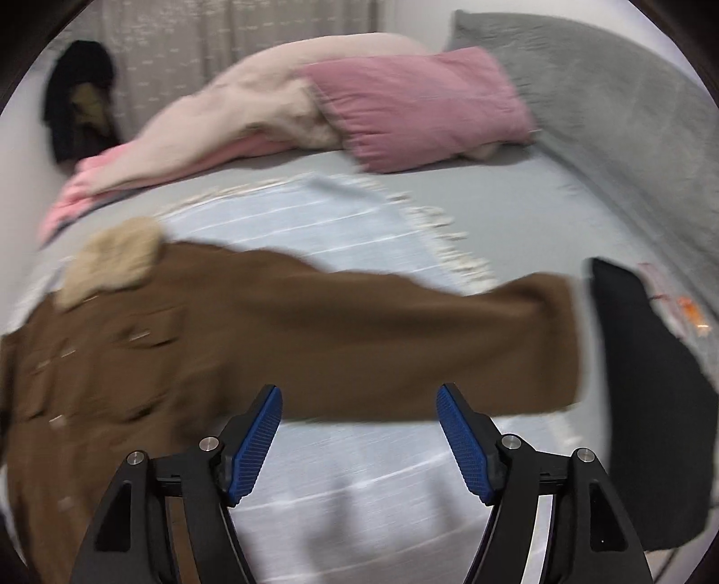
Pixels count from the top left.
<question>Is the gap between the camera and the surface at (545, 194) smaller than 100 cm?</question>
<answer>yes</answer>
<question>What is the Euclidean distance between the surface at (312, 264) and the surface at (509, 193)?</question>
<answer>approximately 49.1 cm</answer>
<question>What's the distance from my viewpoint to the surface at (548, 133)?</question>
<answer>approximately 63.3 cm</answer>
